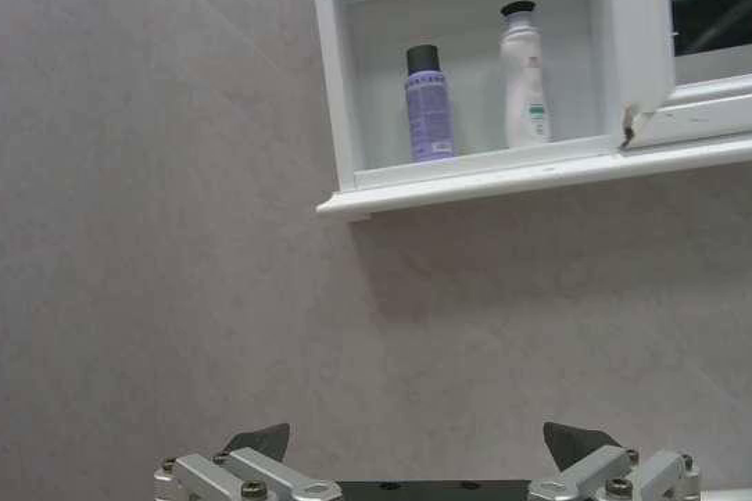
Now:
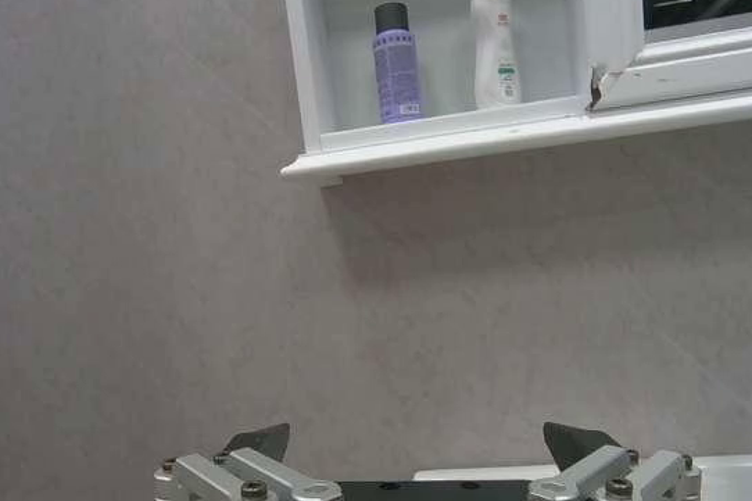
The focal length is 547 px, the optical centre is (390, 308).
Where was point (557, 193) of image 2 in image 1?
[585, 228]
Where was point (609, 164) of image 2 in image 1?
[637, 199]
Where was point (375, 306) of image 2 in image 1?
[402, 340]
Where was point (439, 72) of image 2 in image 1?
[467, 110]
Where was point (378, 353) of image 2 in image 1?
[405, 387]
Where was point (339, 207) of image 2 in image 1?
[367, 242]
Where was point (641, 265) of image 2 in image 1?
[670, 299]
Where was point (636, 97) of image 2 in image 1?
[669, 137]
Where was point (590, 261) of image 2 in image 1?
[618, 295]
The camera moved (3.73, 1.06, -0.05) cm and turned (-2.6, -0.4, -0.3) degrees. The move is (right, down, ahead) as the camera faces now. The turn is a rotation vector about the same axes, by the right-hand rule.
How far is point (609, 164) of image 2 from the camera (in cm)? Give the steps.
In image 1: (637, 199)
Lens distortion: small
Corrected for the turn = (637, 199) rotated by (2.6, 0.4, 0.3) degrees = (645, 174)
Disparity in x = 645 - 609 = 36 px
Pixels from centre = 645 - 390 = 255 px
Depth = (focal length × move right - pixels from centre × move ahead) / disparity = (547 × 3.73 - 255 × (-0.05)) / 36 = (2040.31 - (-12.75)) / 36 = 2053.06 / 36 = 57.0 cm
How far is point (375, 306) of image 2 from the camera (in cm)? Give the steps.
In image 1: (402, 340)
Lens distortion: small
Corrected for the turn = (402, 340) rotated by (2.6, 0.4, 0.3) degrees = (406, 315)
Disparity in x = 406 - 375 = 31 px
Pixels from centre = 406 - 390 = 16 px
Depth = (focal length × move right - pixels from centre × move ahead) / disparity = (547 × 3.73 - 16 × (-0.05)) / 31 = (2040.31 - (-0.8)) / 31 = 2041.11 / 31 = 65.8 cm
